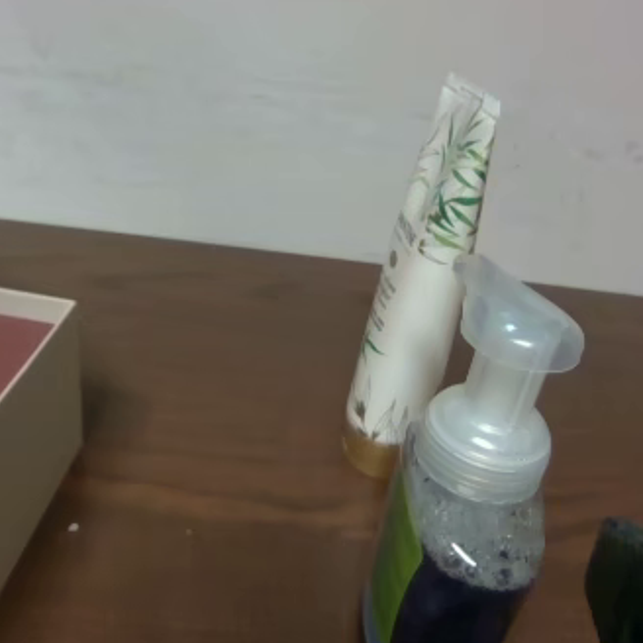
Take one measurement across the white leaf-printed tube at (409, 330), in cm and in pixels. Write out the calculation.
Physical size ≈ 20.3 cm
Endpoints: (370, 473), (477, 89)
Size in the image = √((477 - 370)² + (473 - 89)²) = 399 px
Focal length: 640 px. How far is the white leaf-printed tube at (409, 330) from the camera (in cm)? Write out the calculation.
Depth = focal length × physical size / size in the image = 640 × 20.3 / 399 = 32.6 cm
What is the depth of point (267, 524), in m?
0.321
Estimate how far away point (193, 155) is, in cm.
56.5
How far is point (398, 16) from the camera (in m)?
0.499
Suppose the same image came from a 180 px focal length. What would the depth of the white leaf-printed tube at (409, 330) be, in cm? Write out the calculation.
Depth = focal length × physical size / size in the image = 180 × 20.3 / 399 = 9.2 cm
